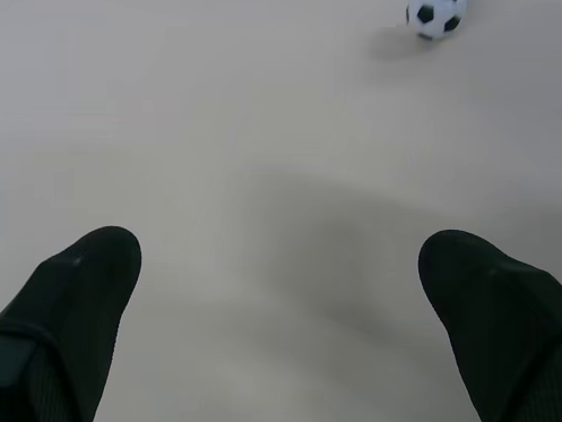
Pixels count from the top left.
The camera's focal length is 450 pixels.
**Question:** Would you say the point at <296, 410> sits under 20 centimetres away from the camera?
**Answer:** Yes.

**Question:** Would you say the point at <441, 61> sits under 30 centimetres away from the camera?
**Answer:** Yes.

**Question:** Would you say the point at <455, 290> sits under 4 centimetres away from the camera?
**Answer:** No.

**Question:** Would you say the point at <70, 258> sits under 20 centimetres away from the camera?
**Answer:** Yes.

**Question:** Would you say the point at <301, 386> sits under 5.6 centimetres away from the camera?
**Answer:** No.

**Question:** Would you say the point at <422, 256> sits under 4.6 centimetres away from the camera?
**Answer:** No.

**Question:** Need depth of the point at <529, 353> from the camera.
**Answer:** The point at <529, 353> lies at roughly 6.9 centimetres from the camera.

